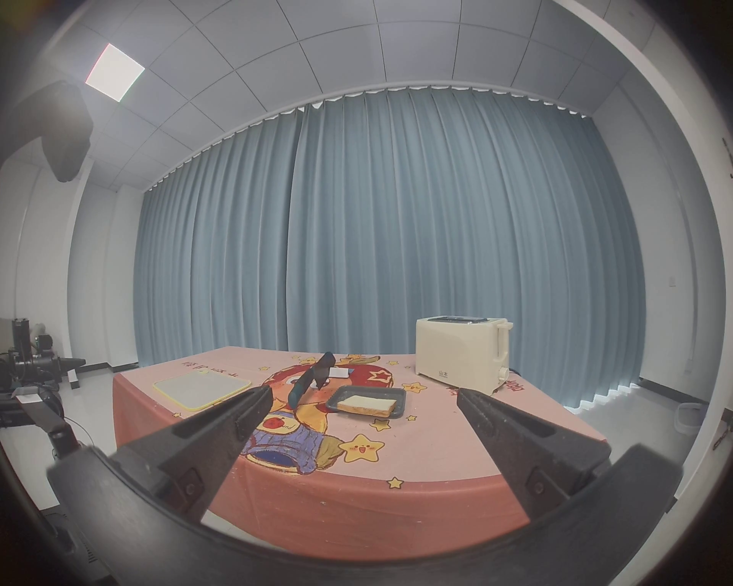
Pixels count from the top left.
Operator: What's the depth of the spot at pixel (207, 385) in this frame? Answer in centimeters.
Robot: about 41 centimeters
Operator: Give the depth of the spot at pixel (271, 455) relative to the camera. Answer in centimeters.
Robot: about 22 centimeters
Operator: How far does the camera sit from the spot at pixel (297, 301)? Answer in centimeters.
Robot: about 134 centimeters
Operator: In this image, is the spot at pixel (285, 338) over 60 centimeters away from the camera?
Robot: yep
